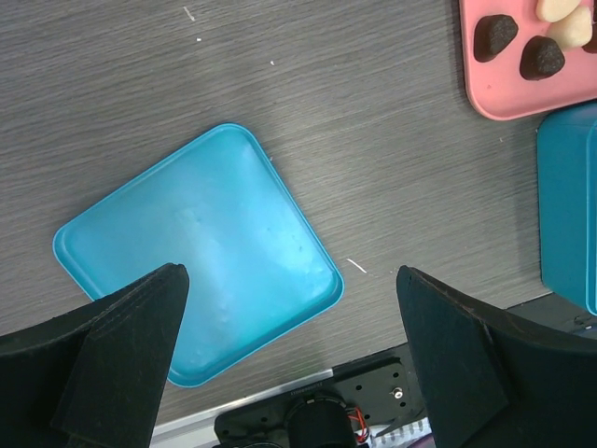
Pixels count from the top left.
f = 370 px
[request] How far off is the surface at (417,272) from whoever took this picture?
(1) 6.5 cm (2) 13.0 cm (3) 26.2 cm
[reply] (2) 13.0 cm
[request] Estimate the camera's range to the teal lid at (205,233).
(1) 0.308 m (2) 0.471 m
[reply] (1) 0.308 m
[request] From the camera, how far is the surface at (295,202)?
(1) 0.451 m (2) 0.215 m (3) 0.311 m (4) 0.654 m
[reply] (3) 0.311 m
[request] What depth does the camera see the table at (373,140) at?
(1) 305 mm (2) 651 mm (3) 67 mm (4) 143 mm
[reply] (1) 305 mm
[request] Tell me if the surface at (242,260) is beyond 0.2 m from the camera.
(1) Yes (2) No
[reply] (1) Yes
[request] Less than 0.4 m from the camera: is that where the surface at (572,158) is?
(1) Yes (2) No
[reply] (1) Yes
